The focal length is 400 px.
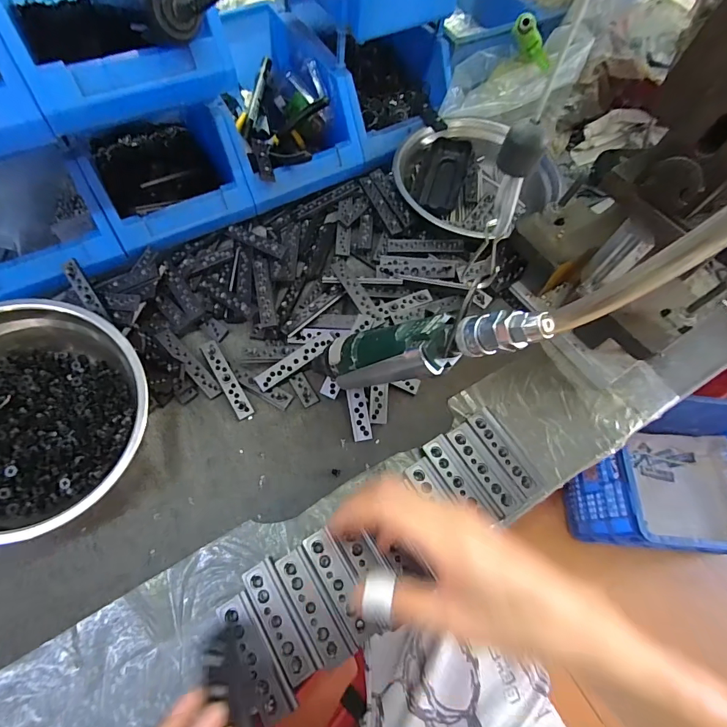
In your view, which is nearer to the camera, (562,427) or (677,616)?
(562,427)

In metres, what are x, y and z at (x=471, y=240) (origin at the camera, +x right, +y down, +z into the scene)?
(0.123, -0.143, 0.480)

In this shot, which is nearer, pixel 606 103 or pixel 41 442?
pixel 41 442

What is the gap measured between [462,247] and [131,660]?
50.6 cm

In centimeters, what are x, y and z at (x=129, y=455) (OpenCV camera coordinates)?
(-19.1, 7.5, 30.7)

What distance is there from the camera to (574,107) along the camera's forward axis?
23.60 inches

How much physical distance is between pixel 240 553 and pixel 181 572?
0.164 ft

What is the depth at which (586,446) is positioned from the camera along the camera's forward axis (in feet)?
1.385

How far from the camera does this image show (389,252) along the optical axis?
486mm

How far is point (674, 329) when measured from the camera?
39.4cm

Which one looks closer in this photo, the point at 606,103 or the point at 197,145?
the point at 197,145

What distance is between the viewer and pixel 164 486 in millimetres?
350

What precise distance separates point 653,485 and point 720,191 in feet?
4.057

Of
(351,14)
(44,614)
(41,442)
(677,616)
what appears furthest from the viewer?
(677,616)

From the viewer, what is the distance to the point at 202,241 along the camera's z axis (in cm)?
46.5

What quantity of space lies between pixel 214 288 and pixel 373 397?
215 mm

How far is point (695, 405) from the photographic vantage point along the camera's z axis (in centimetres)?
125.5

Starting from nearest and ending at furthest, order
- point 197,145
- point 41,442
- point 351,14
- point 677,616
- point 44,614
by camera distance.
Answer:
1. point 44,614
2. point 41,442
3. point 351,14
4. point 197,145
5. point 677,616

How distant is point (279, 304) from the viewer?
44.5cm

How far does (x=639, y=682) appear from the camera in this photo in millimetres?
240

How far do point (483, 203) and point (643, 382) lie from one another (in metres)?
0.282

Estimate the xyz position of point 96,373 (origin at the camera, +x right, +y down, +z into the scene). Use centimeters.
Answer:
(-25.8, 0.9, 36.5)

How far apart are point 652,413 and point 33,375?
0.622 m
